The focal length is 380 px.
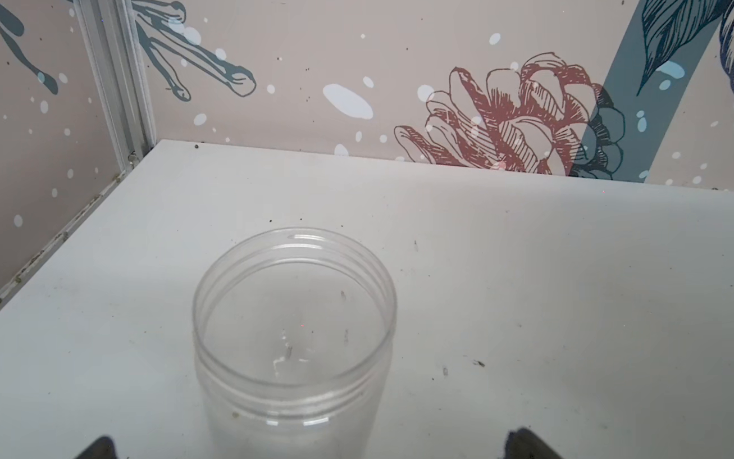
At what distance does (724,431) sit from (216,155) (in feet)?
1.486

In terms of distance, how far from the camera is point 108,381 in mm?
200

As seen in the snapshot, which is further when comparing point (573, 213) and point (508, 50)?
point (508, 50)

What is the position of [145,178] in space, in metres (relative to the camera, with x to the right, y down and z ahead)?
(-0.233, -0.050, 0.366)

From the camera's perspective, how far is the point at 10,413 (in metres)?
0.176

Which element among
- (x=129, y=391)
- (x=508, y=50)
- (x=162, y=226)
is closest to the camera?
(x=129, y=391)

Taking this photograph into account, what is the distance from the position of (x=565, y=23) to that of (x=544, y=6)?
0.096 feet

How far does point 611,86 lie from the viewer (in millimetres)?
472

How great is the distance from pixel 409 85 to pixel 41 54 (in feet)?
1.250

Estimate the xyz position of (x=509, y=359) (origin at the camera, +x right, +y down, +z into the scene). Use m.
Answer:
(0.089, 0.079, 0.262)

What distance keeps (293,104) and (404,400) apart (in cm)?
35.4

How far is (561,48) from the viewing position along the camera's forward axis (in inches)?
17.66

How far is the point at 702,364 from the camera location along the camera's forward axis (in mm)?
284

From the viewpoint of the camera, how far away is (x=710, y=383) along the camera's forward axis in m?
0.273

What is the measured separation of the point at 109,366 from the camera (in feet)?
0.679

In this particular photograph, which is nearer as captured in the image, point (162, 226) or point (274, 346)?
point (274, 346)

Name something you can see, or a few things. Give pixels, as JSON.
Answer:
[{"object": "short clear jar", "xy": [295, 345]}]

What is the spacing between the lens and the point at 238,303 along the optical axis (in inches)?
10.27
